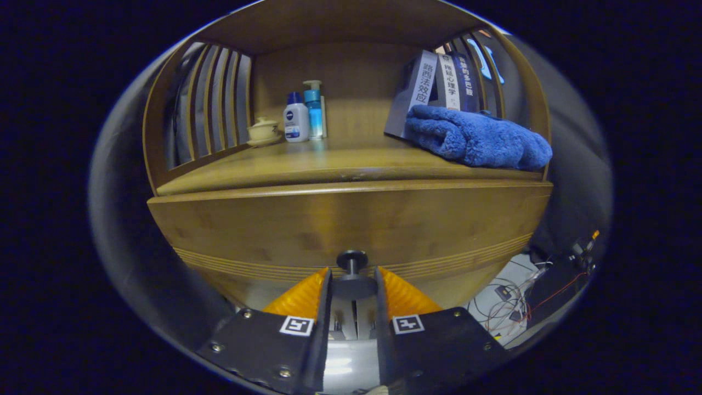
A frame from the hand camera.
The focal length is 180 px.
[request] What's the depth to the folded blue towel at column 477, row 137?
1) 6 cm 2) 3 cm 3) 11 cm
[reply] 3
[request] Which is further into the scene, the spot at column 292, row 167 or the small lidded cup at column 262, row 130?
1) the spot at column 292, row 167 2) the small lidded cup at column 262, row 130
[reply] 2
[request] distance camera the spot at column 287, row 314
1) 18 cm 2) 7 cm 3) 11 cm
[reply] 2
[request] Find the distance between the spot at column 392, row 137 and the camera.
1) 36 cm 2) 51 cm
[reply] 1
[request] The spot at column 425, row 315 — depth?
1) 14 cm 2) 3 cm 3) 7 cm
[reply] 3
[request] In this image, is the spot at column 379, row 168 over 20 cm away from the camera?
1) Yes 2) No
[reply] 2
